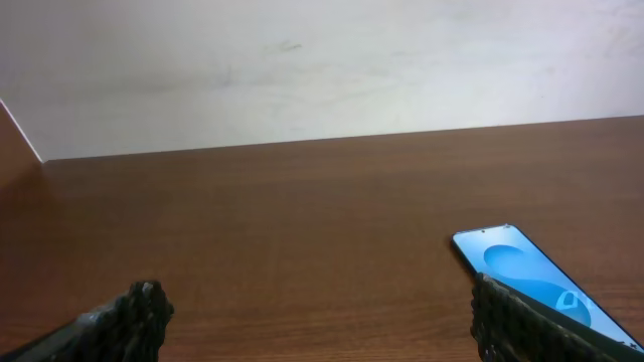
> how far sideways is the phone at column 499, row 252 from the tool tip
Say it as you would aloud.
Right: seventeen centimetres.
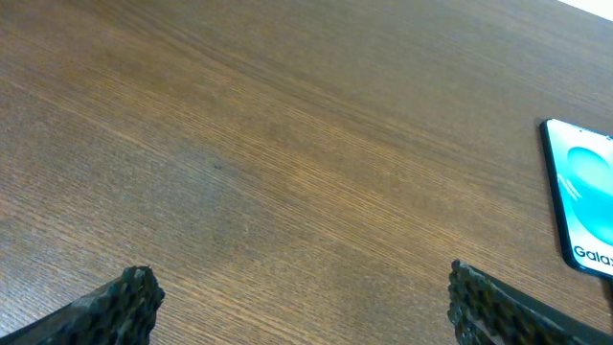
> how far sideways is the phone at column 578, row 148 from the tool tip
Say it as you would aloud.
Right: twenty-six centimetres.
